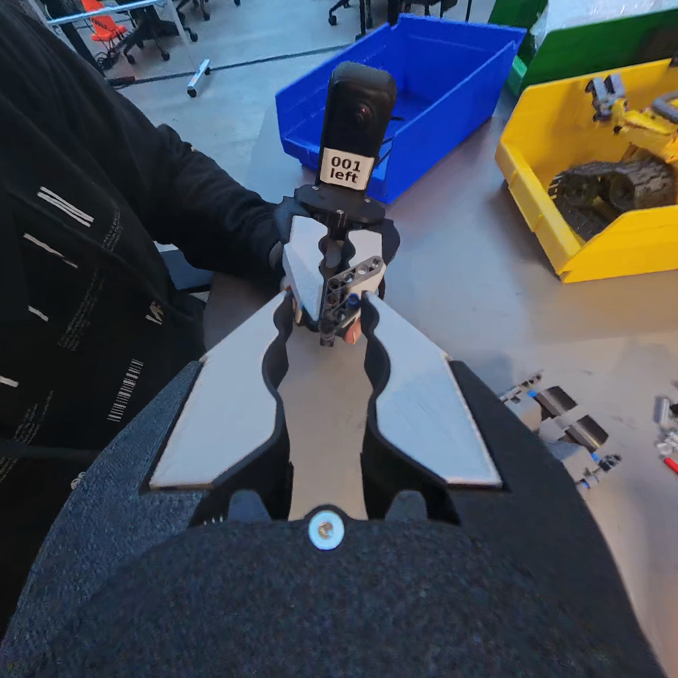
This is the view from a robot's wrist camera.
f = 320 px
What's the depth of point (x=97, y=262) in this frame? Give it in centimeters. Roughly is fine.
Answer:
24 cm
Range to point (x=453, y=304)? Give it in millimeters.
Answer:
347 mm
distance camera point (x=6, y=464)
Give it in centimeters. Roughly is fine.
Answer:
18 cm
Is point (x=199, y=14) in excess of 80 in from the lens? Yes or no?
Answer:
yes
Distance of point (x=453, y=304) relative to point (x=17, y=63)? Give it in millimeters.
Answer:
414 mm
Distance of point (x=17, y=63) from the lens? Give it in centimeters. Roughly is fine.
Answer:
21 cm
